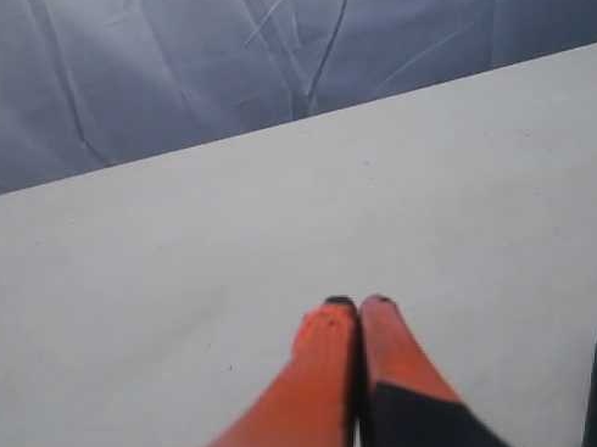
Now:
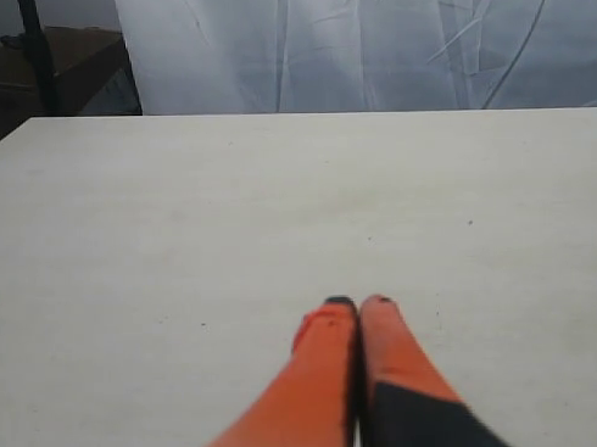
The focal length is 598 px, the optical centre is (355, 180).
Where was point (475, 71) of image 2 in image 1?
[297, 46]
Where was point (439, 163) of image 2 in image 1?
[278, 220]
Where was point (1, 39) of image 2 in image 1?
out of view
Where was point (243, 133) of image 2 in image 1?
[43, 218]
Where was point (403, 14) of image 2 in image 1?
[199, 3]
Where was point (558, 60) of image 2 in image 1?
[381, 19]
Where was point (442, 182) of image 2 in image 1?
[286, 251]
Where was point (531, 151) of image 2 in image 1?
[371, 177]
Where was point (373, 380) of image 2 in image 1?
on the gripper
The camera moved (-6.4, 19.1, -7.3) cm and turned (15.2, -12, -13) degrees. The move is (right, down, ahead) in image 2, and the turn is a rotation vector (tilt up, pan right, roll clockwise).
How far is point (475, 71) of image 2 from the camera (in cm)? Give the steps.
In image 1: (297, 46)
Lens distortion: small
With the camera's turn undone = (297, 46) rotated by (-15.2, 12, 13) degrees = (436, 211)
Shift in y = 211 - 71 = 140 px
Pixels from centre = 211 - 180 = 31 px
Depth = (focal length × move down - pixels from centre × move ahead) / shift = (598 × 19.1 - 31 × (-7.3)) / 140 = (11421.8 - (-226.3)) / 140 = 11648.1 / 140 = 83.2 cm
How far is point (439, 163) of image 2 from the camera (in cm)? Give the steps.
In image 1: (278, 220)
Lens distortion: small
With the camera's turn undone = (278, 220) rotated by (-15.2, 12, 13) degrees = (377, 379)
Shift in y = 379 - 163 = 216 px
Pixels from centre = 379 - 180 = 199 px
Depth = (focal length × move down - pixels from centre × move ahead) / shift = (598 × 19.1 - 199 × (-7.3)) / 216 = (11421.8 - (-1452.7)) / 216 = 12874.5 / 216 = 59.6 cm
